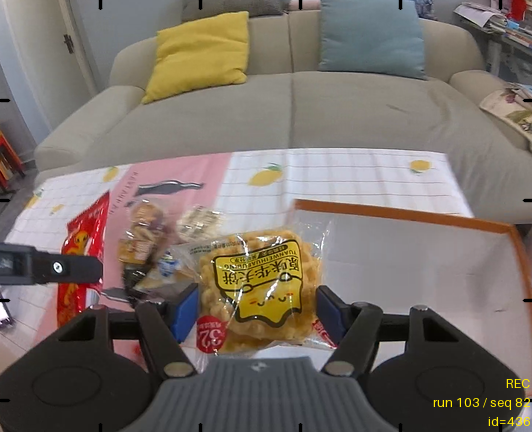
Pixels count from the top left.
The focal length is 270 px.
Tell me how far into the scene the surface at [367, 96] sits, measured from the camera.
755mm
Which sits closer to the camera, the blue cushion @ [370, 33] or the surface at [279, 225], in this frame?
the surface at [279, 225]
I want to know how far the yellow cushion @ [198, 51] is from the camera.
942mm
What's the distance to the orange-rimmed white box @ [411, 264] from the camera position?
351mm
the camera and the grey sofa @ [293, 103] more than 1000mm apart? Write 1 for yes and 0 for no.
0
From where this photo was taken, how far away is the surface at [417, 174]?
496mm
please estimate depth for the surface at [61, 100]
2000mm
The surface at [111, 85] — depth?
1195mm
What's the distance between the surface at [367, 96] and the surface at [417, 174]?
387mm
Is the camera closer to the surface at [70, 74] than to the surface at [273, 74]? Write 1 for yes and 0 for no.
0
